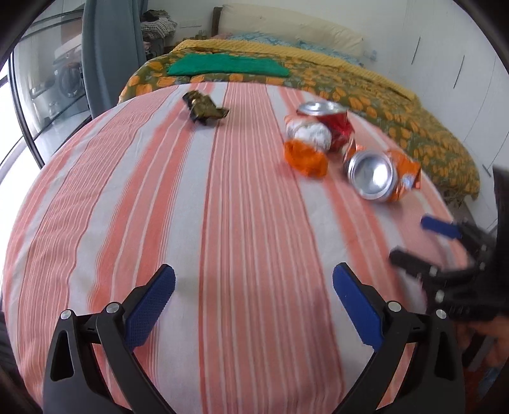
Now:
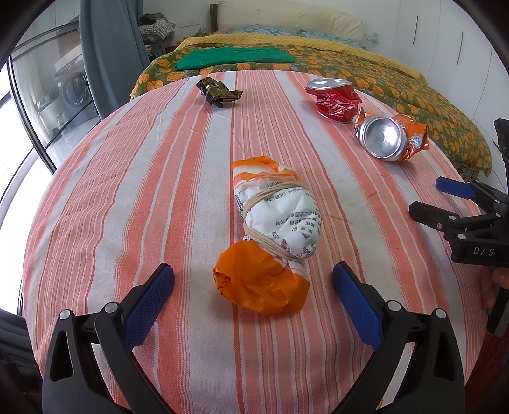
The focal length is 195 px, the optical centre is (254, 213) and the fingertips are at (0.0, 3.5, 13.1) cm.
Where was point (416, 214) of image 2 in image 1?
[397, 261]
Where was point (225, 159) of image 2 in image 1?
[201, 191]
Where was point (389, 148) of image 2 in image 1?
[377, 188]
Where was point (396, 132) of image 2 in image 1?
[387, 170]
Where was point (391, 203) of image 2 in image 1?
[371, 248]
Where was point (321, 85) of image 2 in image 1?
[314, 111]
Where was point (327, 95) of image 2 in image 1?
[318, 121]
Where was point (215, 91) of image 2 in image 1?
[200, 108]
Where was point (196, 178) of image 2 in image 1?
[169, 212]
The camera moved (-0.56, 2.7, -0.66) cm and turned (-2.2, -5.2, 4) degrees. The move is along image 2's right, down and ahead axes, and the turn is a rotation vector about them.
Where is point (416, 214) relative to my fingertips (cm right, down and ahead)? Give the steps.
In image 1: (397, 261)
Lens distortion: too large to triangulate
Depth by eye ~ 12.9 cm
Right of the camera ~ 14.5 cm
Down from the camera ~ 0.1 cm
Offset = (right, down, depth) - fingertips = (14.5, 0.1, 12.9) - (0.0, 3.5, 13.1) = (14.5, -3.4, -0.2) cm
Between the fingers? no
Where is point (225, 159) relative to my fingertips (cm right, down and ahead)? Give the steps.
In image 1: (201, 191)
Lens distortion: small
With the camera's turn undone = (201, 191) rotated by (2.2, 5.2, -4) degrees = (218, 187)
Parallax in y = 187 - 159 = 28 px
Pixels from centre = 187 - 213 = -26 px
Depth = (focal length * move down - pixels from centre * move ahead) / parallax = (195 * 2.7 - (-26) * (-0.66)) / 28 = (526.5 - 17.16) / 28 = 509.34 / 28 = 18.2 cm
Right of the camera ~ -2.8 cm
Down from the camera ~ -5.2 cm
Offset = (right, down, depth) - fingertips = (-2.8, -5.2, 18.2) - (0.0, 3.5, 13.1) = (-2.8, -8.7, 5.1) cm
Between the fingers? no
